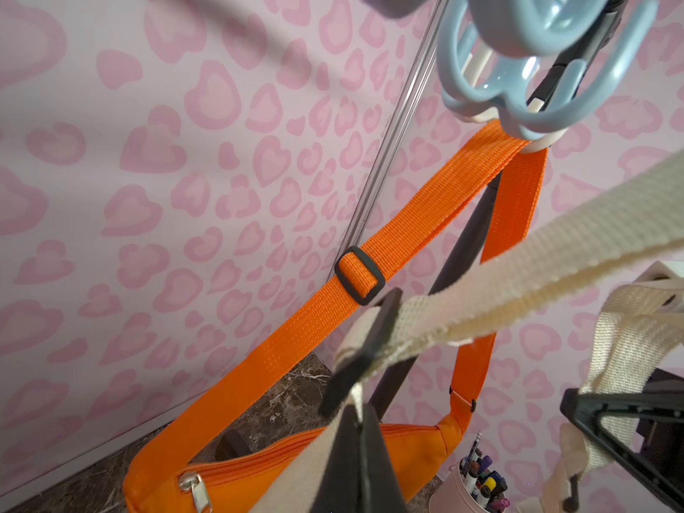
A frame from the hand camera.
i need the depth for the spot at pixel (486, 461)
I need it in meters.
Approx. 0.523 m.
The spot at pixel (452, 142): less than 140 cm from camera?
Yes.
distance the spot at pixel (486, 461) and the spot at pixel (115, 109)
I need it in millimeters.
Approx. 737 mm.
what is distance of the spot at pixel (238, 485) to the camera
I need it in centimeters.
Approx. 22.9 cm.
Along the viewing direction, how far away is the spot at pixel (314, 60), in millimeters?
Approx. 433 mm.
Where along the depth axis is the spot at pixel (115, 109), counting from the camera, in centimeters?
Approx. 30.0 cm.
